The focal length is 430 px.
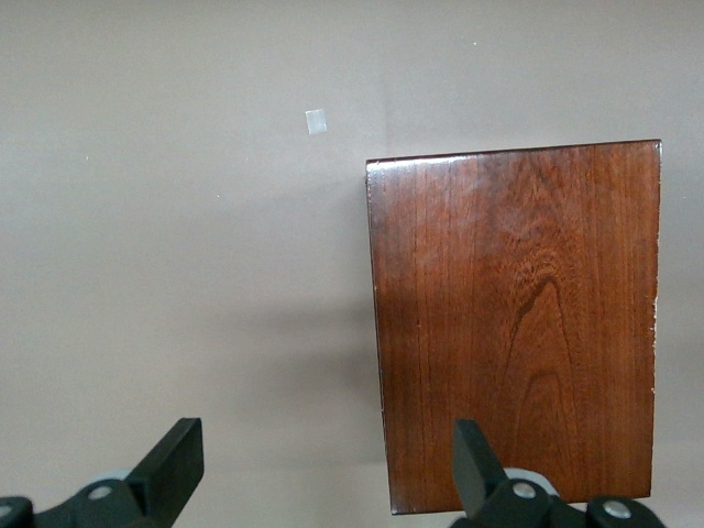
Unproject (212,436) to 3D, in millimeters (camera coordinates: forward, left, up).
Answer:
(631, 212, -249)

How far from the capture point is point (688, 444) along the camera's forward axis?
630 millimetres

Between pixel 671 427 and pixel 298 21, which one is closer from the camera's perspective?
pixel 298 21

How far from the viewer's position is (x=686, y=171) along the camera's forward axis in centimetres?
57.3

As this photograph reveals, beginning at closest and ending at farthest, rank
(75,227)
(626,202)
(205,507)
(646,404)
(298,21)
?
(626,202) < (646,404) < (298,21) < (75,227) < (205,507)

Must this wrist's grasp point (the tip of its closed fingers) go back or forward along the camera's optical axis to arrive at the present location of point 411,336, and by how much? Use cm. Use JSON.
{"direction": "forward", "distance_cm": 22.6}

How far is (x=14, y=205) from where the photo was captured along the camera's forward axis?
0.585 metres

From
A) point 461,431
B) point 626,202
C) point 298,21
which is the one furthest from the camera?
point 298,21

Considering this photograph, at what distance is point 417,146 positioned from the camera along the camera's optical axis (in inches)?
22.46

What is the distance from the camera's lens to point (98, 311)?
60.6cm

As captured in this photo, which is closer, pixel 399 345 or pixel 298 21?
pixel 399 345

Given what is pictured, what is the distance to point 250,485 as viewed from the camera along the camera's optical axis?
64.2 cm

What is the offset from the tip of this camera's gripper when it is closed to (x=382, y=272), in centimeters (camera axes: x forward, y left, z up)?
(21.7, -3.4, 5.9)

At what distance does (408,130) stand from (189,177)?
303 millimetres

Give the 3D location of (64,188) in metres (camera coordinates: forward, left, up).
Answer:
(0.581, 0.400, 0.110)

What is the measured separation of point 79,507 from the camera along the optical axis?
4.05 inches

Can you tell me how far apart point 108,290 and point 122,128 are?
22.6cm

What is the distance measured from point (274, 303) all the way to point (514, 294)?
33.9 centimetres

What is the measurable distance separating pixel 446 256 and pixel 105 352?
0.520 m

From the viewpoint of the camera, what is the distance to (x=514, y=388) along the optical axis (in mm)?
397

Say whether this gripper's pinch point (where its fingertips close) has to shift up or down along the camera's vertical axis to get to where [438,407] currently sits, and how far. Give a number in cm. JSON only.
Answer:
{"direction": "down", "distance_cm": 6.8}

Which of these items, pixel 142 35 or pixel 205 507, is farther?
pixel 205 507

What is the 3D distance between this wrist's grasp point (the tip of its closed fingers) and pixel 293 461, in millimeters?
530

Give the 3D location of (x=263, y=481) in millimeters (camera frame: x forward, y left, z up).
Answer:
(641, 139, -321)

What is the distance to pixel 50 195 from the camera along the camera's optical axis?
0.582m

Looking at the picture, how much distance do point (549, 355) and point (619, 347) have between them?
0.216 ft

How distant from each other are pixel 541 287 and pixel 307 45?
42.0cm
